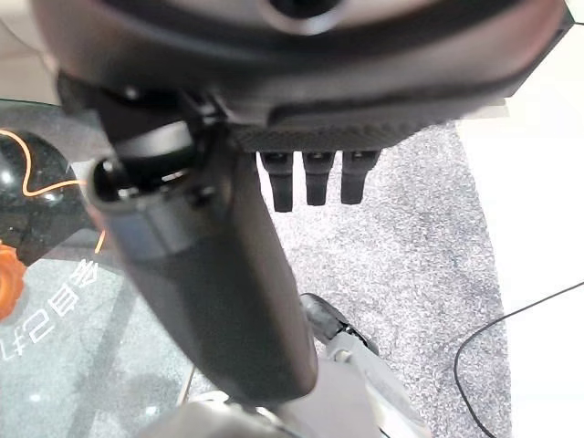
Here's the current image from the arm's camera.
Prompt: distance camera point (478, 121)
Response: 0.643m

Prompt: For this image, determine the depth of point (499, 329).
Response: 0.494m

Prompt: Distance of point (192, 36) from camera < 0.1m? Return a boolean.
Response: True

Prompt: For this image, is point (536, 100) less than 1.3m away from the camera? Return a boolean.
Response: True

